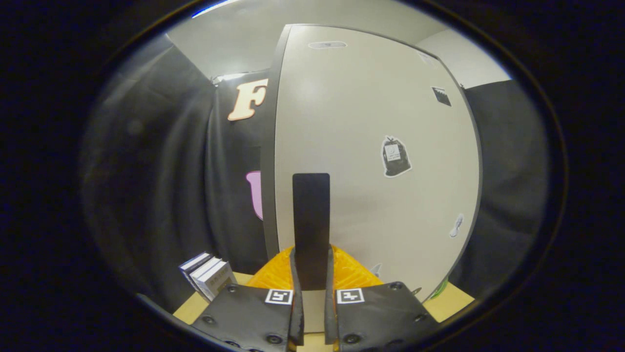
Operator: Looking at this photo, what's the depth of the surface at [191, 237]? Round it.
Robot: 52 centimeters.
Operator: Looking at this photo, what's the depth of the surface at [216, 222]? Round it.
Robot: 71 centimeters.
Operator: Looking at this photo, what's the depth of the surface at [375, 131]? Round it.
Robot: 18 centimeters.
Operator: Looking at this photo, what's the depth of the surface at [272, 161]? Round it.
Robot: 18 centimeters.
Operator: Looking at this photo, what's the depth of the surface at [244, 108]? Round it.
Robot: 77 centimeters.
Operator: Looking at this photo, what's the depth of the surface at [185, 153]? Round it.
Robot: 56 centimeters.
